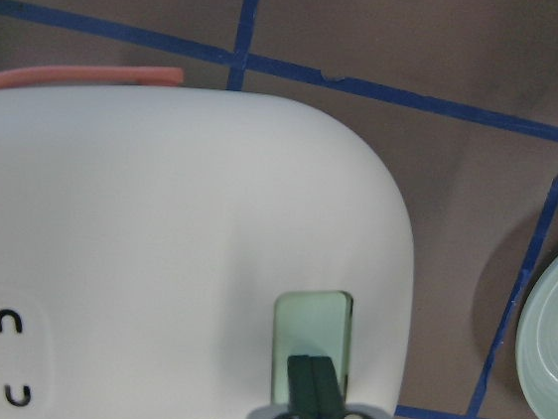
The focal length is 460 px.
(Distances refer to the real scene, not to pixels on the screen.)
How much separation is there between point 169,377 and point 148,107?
0.086 meters

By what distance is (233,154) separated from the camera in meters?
0.139

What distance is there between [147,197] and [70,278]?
0.034 metres

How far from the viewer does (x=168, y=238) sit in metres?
0.139

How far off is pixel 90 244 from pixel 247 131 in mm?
58

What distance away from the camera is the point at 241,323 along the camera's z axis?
14.5 centimetres

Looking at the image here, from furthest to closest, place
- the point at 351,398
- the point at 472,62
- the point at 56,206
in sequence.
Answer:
the point at 472,62, the point at 351,398, the point at 56,206

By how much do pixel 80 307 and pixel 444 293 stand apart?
11.23 inches

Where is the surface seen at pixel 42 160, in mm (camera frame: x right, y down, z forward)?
(-69, -14, 134)

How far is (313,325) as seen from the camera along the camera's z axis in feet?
0.482

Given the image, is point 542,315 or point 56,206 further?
point 542,315

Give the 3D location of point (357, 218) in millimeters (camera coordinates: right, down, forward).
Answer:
(25, 3, 145)

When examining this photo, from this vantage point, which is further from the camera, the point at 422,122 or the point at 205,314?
the point at 422,122

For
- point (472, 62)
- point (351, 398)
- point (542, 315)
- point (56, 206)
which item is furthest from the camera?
point (542, 315)

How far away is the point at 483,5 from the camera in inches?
11.97

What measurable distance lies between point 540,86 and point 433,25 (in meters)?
0.089

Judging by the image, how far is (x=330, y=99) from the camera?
31.2 centimetres

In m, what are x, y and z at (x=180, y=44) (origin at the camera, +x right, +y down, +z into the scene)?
(-0.064, -0.107, 0.298)

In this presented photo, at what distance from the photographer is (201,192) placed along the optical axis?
0.138 m

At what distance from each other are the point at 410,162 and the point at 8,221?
261mm

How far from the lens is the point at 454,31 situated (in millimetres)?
307

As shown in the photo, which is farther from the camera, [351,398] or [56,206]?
[351,398]

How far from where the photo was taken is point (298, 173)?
0.141 metres
